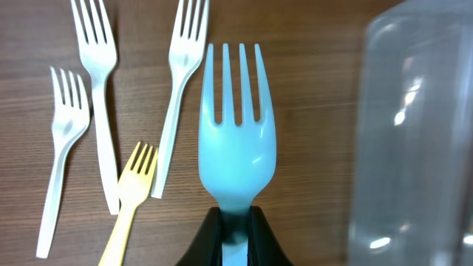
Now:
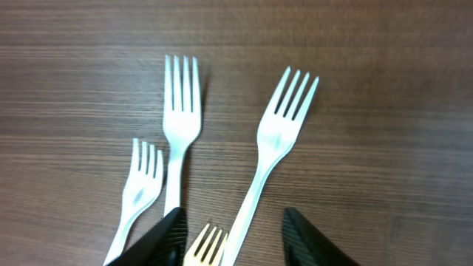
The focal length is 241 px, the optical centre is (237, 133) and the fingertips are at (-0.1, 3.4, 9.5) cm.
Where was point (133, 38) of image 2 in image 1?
out of view
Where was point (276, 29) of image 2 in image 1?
out of view
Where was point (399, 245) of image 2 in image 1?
[290, 132]
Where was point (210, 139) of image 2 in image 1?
[128, 67]
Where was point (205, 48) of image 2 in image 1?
out of view
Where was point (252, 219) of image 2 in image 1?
[176, 132]
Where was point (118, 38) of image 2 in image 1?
out of view
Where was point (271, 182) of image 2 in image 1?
[187, 98]
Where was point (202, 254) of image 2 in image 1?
[137, 167]
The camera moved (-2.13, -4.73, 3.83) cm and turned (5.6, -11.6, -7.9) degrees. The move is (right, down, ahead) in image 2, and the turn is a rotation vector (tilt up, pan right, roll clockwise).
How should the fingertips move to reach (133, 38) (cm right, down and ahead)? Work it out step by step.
Same point in image 1: out of view, so can't triangulate
Depth by eye ≈ 18.0 cm
Right of the camera = (x - centre x) × depth / focal length = (133 - 237) × 18.0 / 241 = -7.8 cm
Down from the camera = (y - centre y) × depth / focal length = (38 - 133) × 18.0 / 241 = -7.1 cm
From the fingertips = (right, down, depth) - fingertips = (-7.8, -7.1, 18.0) - (-0.1, 3.4, 9.5) = (-7.7, -10.5, 8.5) cm
If I closed now, would that point be between the fingertips? no
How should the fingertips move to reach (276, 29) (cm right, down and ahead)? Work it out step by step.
Same point in image 1: out of view, so can't triangulate
Depth by eye ≈ 16.7 cm
Right of the camera = (x - centre x) × depth / focal length = (276 - 237) × 16.7 / 241 = 2.7 cm
Down from the camera = (y - centre y) × depth / focal length = (29 - 133) × 16.7 / 241 = -7.2 cm
From the fingertips = (right, down, depth) - fingertips = (2.7, -7.2, 16.7) - (-0.1, 3.4, 9.5) = (2.8, -10.6, 7.2) cm
If I closed now, would that point be between the fingertips? no
